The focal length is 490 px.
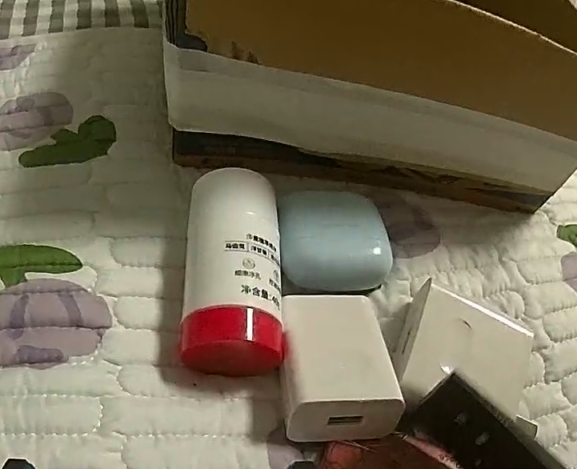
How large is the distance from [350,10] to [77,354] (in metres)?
0.154

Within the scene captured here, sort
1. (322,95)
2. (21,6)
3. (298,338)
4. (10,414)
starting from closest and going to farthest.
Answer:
(10,414), (298,338), (322,95), (21,6)

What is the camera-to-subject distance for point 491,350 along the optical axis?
0.571 ft

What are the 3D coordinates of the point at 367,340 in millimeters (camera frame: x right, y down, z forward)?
(28, 35, 167)

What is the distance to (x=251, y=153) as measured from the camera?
0.725 ft

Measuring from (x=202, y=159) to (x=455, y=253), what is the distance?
125 millimetres

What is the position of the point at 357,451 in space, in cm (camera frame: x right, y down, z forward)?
(2.6, 7.2, 15.7)

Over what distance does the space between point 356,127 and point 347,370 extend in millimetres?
102

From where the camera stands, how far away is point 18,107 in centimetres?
22.7

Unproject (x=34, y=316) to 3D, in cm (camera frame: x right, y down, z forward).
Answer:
(-9.0, 2.7, 15.7)

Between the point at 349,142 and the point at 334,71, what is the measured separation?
0.124 ft

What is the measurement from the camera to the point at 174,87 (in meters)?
0.191

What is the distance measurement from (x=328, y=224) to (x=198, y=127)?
67 millimetres

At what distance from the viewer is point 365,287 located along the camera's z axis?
0.201 m

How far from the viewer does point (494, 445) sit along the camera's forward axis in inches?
5.42

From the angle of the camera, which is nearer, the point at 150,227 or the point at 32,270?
the point at 32,270

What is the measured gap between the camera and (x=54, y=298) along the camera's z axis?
165 mm

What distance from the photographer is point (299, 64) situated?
179mm

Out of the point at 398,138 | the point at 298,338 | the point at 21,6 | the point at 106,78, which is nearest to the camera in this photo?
the point at 298,338

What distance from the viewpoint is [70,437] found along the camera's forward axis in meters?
0.132

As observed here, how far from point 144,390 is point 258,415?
0.040 m

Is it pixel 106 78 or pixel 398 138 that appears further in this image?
pixel 106 78
